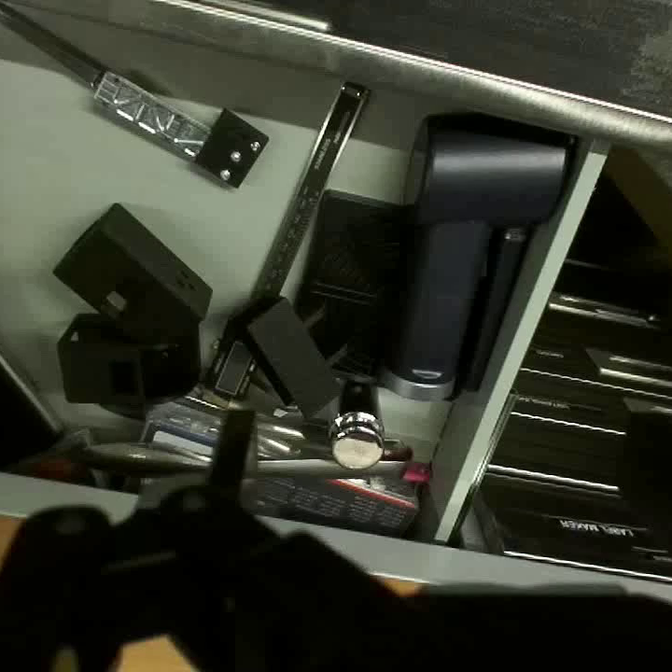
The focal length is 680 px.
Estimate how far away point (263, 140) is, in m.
0.40
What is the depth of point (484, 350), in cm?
43.0
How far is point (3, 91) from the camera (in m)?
0.39
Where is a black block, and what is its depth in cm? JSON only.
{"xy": [120, 269], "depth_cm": 39.6}
